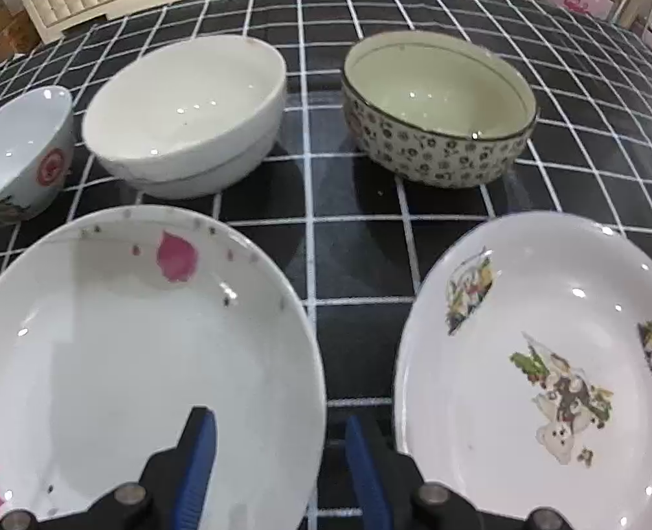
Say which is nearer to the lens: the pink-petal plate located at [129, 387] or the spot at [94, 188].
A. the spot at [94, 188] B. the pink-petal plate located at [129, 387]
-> B
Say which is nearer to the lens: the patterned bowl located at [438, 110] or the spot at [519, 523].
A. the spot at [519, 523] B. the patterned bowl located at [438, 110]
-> A
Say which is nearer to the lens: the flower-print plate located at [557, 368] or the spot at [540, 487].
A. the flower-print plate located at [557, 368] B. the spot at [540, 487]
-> B
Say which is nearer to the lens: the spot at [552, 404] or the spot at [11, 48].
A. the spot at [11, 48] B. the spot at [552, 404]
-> B
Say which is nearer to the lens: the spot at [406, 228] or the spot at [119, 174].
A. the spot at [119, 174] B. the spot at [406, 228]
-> A
